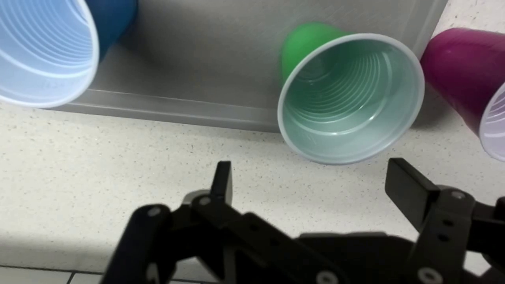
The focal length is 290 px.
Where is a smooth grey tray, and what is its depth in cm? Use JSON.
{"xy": [204, 71], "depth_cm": 28.8}
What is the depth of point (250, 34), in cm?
27.0
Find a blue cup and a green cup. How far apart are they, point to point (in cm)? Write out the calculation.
Blue cup: pixel (59, 47), depth: about 21.4 cm
Green cup: pixel (349, 98), depth: about 24.8 cm
Offset across the image: about 22.9 cm
Depth offset = 24.8 - 21.4 = 3.4 cm
Straight-line distance = sqrt(offset across the image^2 + depth offset^2) = sqrt(22.9^2 + 3.4^2) = 23.2 cm
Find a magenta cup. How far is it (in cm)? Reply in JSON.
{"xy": [466, 75], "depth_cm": 22.5}
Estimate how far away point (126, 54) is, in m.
0.275
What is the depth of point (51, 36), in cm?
21.4
